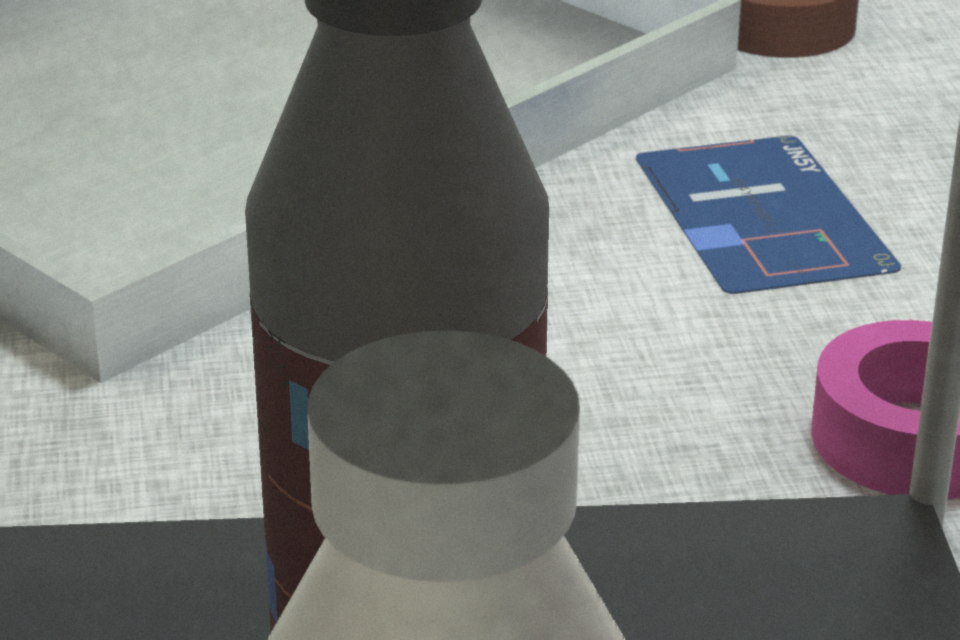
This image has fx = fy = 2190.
The card at 765,215 sits 65.0 cm from the camera.
Of point 848,274 and point 253,568, the one in front from the camera's view is point 253,568.
Of the two, point 225,553 and point 307,447, the one nearest the camera is point 307,447.
The distance from the camera to point 779,301 is 61.0 cm.
From where the picture was taken, point 925,106 is about 71.3 cm away.
In the real scene, the card at 765,215 and point 67,409 are separated by 21.6 cm, point to point.
In this image, the depth of point 67,409 is roughly 56.4 cm.
